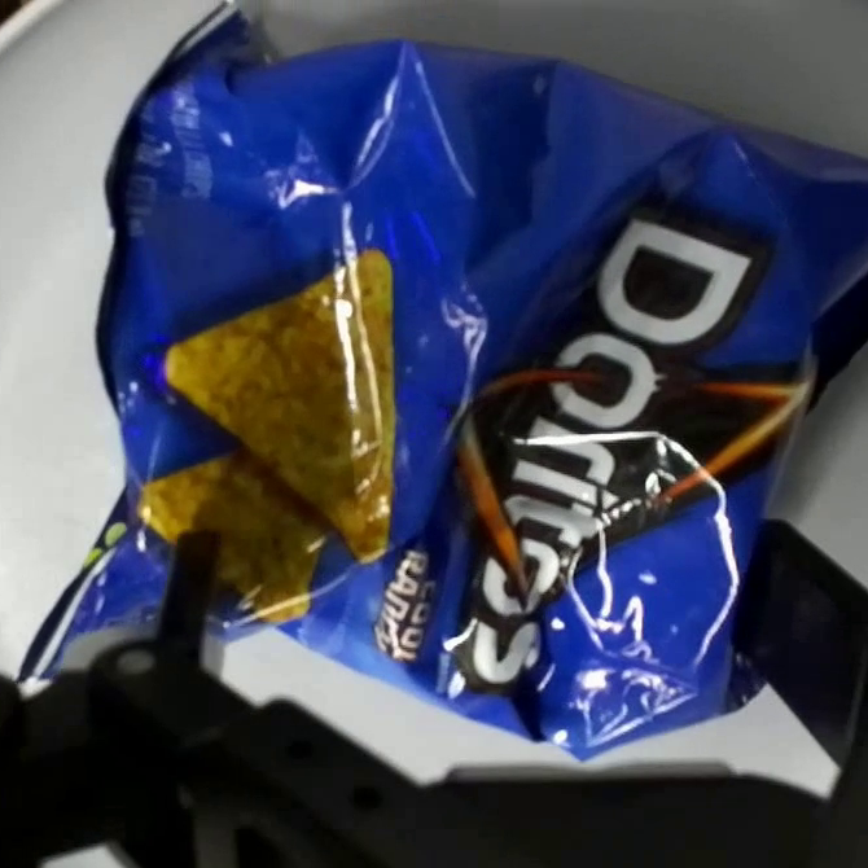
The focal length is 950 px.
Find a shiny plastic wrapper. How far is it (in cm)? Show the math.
Location: (502, 289)
Opposite edges: (461, 713), (572, 66)
Apparent size = √((572 − 461)² + (713 − 66)²) = 656 px
Physical size ≈ 11.2 cm
Distance from the camera = focal length × physical size ÷ apparent size = 950 × 11.2 ÷ 656 = 16.2 cm
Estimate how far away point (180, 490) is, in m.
0.163
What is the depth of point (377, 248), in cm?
15.3
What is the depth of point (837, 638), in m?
0.128
